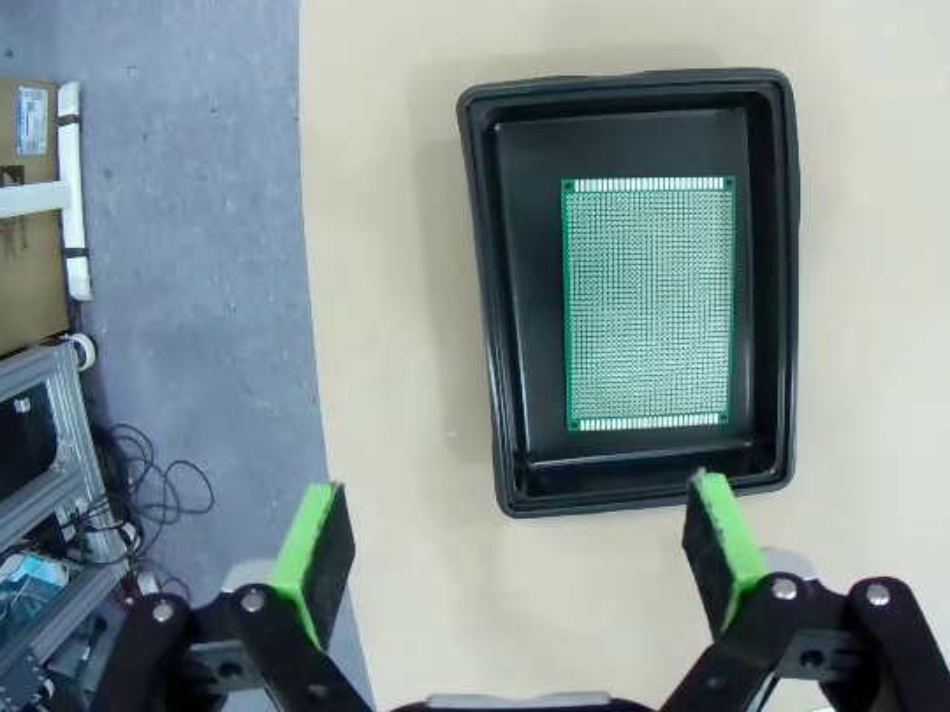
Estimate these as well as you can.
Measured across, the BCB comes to eight centimetres.
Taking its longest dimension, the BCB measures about twelve centimetres.
